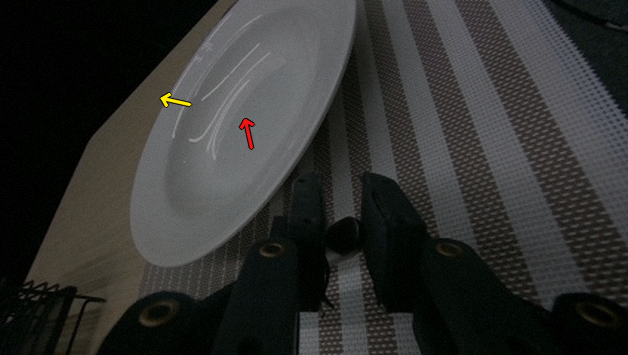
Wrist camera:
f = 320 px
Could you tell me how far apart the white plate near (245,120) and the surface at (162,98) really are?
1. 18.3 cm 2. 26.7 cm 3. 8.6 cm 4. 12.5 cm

2. 26.7 cm

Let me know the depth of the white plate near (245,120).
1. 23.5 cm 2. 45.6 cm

1. 23.5 cm

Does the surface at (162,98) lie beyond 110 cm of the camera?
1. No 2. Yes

1. No

